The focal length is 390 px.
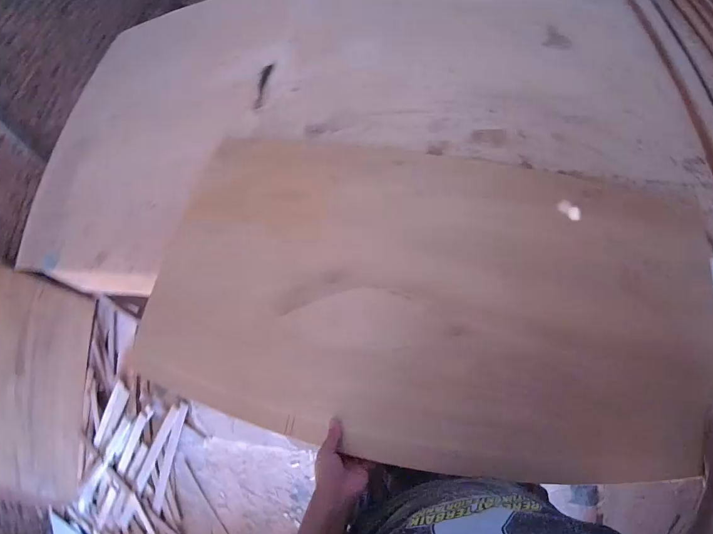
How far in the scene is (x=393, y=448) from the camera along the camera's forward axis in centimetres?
56.8

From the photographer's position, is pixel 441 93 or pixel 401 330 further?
pixel 441 93

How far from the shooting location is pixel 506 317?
60.8 cm

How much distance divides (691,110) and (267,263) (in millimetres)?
1150

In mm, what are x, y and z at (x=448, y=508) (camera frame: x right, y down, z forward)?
(81, 246, 325)

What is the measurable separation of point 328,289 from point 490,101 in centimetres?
57.5

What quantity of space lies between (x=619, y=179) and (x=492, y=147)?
0.30 meters

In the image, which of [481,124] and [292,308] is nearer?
[292,308]

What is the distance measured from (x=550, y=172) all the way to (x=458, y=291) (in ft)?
1.11

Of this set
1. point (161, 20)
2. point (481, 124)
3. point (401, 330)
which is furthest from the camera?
point (161, 20)

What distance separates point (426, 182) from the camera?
76.7 centimetres

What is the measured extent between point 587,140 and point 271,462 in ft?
5.06

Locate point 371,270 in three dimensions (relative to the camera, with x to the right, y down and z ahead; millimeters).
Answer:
(27, 6, 699)

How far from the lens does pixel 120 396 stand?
58.08 inches

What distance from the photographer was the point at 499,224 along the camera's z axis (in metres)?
0.69

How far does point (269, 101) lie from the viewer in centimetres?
94.9

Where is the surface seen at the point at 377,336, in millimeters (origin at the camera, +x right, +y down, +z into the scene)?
(33, 119, 648)

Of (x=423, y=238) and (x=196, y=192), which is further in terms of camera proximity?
(x=196, y=192)

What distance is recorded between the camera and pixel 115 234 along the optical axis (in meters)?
0.92

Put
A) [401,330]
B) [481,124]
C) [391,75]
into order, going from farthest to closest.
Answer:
[391,75]
[481,124]
[401,330]

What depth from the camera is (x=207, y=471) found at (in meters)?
1.39

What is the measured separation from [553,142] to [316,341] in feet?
2.14

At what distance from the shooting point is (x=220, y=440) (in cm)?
145.4
